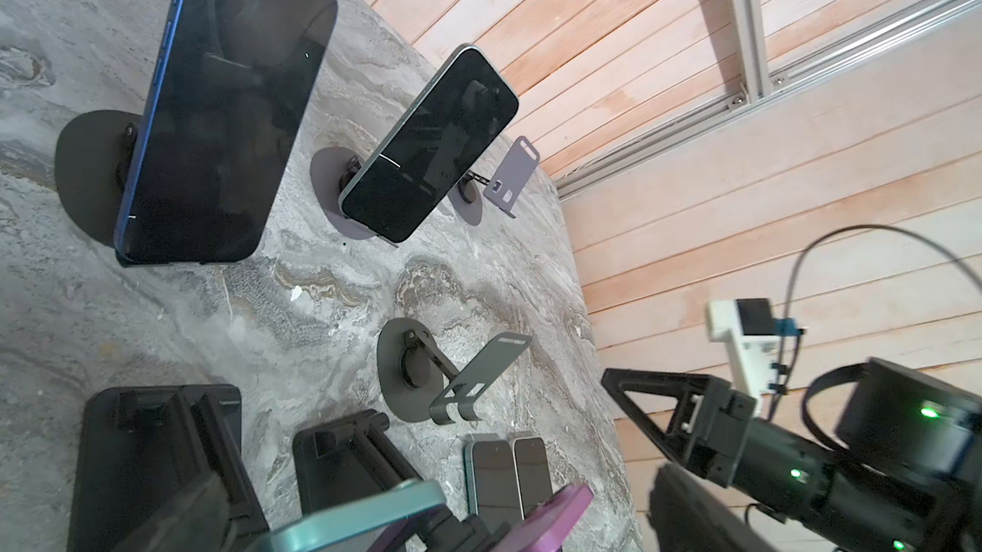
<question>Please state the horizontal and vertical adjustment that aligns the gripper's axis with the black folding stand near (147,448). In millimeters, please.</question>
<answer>You'd move 133 millimeters left and 80 millimeters down.</answer>
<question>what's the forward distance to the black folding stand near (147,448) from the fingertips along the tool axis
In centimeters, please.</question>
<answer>About 7.4 centimeters along the axis.</answer>
